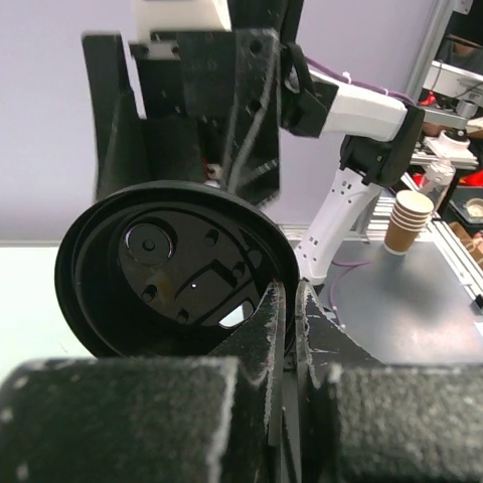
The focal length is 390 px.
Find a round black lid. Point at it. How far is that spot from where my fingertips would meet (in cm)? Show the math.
Where the fingertips would meet: at (290, 291), depth: about 14.9 cm
Round black lid: at (172, 266), depth: about 16.3 cm
Ahead = object depth - fingertip depth = 16.3 - 14.9 = 1.4 cm
Right of the fingertips: about -4.9 cm
Down from the fingertips: about -0.9 cm
Straight-line distance = sqrt(ahead^2 + right^2 + down^2) = sqrt(1.4^2 + (-4.9)^2 + (-0.9)^2) = 5.2 cm
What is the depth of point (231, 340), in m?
0.09
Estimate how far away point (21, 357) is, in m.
0.63
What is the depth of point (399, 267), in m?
0.98
